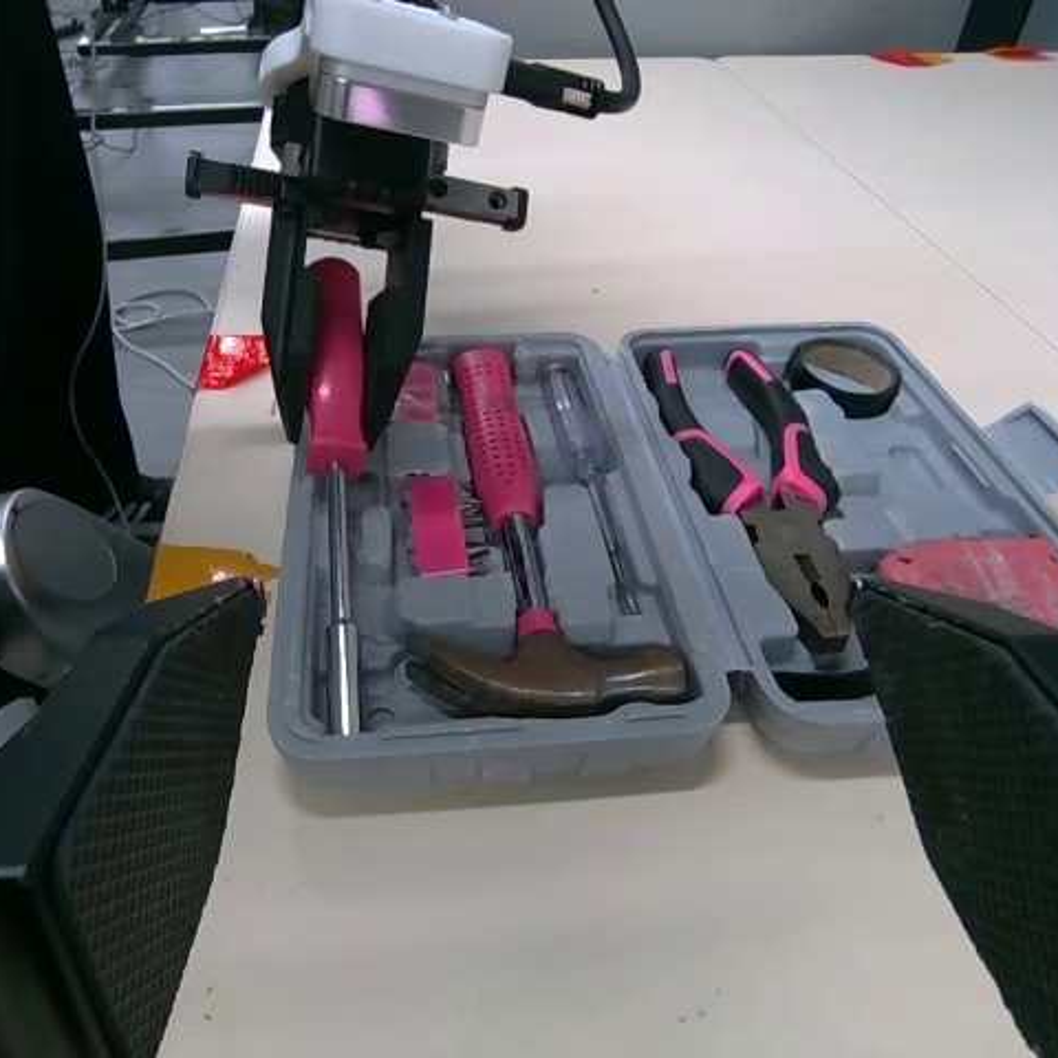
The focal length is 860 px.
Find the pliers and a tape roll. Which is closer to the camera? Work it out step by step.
Pliers: at (803, 563), depth ≈ 26.4 cm
Tape roll: at (823, 362), depth ≈ 34.9 cm
Comparison: 26.4 < 34.9
Answer: pliers
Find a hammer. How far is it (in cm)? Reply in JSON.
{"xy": [549, 682], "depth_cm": 22.8}
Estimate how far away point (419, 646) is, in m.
0.238
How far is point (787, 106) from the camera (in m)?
0.671
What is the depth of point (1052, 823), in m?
0.067
